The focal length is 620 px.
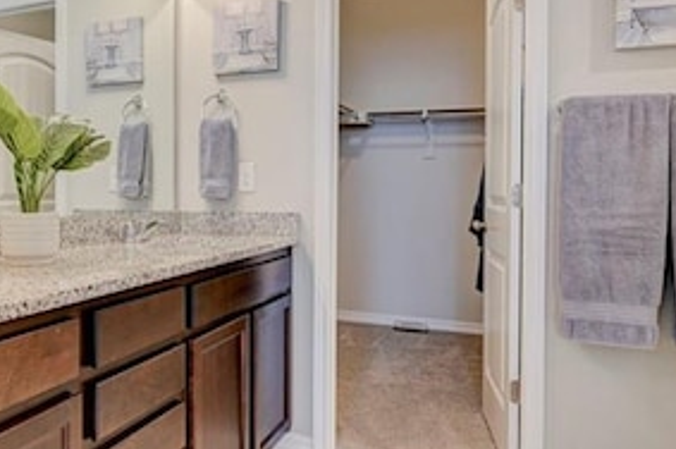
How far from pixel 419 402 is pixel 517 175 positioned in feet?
4.37

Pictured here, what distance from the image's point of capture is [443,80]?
14.9ft

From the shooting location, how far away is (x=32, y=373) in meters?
1.13

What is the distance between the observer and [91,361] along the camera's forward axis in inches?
51.4

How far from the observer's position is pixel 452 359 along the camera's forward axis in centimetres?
396

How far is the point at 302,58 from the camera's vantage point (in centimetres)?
247

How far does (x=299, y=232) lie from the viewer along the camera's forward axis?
2.53 m

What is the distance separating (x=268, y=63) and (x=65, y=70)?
80cm

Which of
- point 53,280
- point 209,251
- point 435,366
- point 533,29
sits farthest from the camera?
point 435,366

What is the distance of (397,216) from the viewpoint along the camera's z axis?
471cm

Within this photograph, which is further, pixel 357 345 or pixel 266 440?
pixel 357 345

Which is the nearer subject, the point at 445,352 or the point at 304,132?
the point at 304,132

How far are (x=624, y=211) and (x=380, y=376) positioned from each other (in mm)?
1769

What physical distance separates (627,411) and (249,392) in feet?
4.07

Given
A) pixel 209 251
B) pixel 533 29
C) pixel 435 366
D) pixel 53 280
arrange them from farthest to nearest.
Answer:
1. pixel 435 366
2. pixel 533 29
3. pixel 209 251
4. pixel 53 280

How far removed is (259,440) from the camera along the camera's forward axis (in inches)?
89.3

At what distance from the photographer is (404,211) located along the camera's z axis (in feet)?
15.4

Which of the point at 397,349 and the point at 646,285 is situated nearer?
the point at 646,285

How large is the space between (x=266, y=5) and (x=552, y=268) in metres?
1.44

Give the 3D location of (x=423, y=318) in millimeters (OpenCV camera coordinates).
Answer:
(547, 647, 4706)

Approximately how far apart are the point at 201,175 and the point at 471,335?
8.64 feet

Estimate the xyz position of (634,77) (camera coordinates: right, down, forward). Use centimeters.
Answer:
(93, -49, 222)

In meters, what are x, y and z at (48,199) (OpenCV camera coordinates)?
(-1.01, -0.09, 2.02)
